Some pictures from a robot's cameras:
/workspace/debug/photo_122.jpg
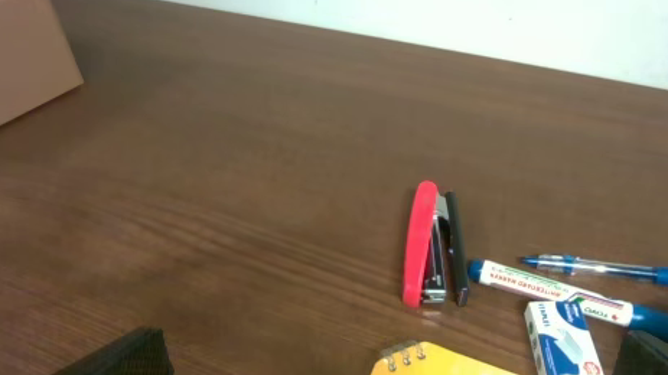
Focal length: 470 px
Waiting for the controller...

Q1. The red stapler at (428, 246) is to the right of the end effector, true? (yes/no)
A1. Yes.

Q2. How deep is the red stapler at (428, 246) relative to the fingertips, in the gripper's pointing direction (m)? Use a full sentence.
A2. In the pointing direction, the distance still to close between the jaws and the red stapler at (428, 246) is 0.192 m.

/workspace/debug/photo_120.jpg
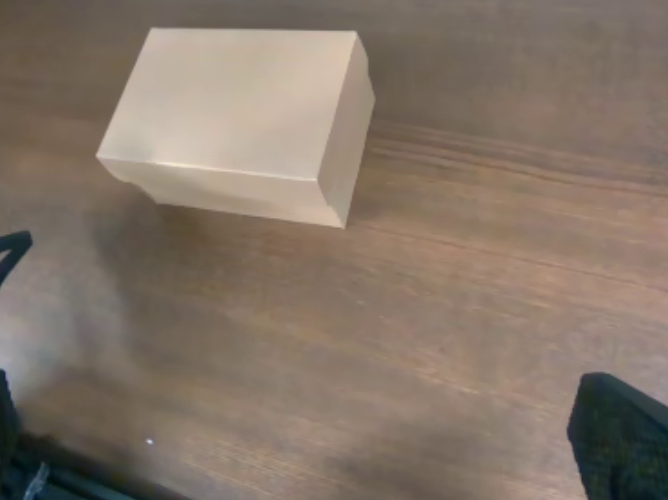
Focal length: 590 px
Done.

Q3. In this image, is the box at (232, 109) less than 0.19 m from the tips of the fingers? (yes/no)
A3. No.

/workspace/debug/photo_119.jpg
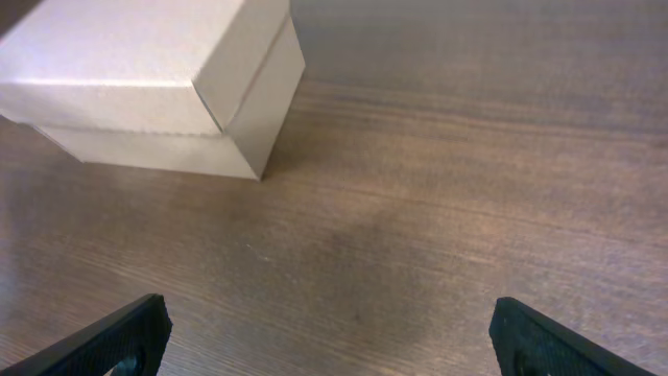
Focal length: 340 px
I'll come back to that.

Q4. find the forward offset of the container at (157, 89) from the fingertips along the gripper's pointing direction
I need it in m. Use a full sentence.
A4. The remaining forward travel before the fingers are even with the container at (157, 89) is 0.122 m.

